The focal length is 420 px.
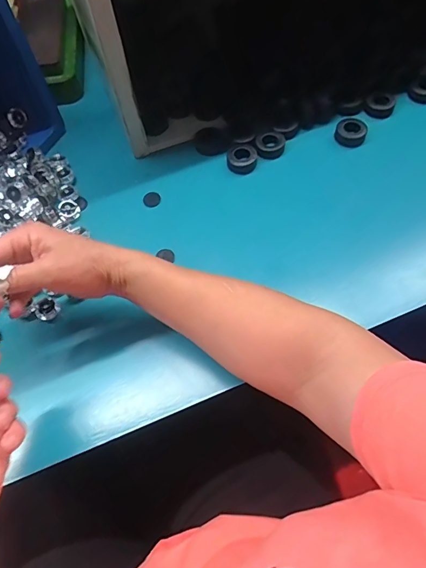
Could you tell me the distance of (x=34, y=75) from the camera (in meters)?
0.52

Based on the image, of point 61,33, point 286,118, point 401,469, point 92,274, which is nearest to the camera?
point 401,469

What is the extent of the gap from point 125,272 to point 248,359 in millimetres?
130

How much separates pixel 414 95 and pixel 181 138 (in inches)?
13.10

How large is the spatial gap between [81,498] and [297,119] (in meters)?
0.56

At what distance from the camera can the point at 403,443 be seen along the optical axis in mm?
272

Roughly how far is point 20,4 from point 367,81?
0.54m

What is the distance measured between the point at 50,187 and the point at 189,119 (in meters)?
0.21

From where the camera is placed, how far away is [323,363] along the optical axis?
1.079ft

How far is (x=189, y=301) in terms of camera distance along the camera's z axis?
14.07 inches

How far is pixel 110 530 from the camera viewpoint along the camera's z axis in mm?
504

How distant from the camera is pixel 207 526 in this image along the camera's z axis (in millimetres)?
397

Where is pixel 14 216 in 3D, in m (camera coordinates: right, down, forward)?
(-0.225, -0.075, 0.468)

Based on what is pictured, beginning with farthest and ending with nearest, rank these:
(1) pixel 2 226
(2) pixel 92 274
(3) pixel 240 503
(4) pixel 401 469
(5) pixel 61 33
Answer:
(5) pixel 61 33 → (3) pixel 240 503 → (1) pixel 2 226 → (2) pixel 92 274 → (4) pixel 401 469

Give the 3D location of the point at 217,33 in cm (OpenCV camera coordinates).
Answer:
(0.7, -39.5, 66.9)

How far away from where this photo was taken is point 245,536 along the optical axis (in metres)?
0.34

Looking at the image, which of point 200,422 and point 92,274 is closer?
point 92,274

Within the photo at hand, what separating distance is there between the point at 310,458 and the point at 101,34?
1.704 ft

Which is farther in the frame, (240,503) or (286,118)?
(286,118)

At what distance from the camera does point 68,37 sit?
0.66 meters

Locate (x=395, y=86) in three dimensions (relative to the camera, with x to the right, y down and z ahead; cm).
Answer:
(25.1, -27.1, 59.0)

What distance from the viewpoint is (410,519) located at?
0.764 feet

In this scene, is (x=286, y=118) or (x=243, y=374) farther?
(x=286, y=118)
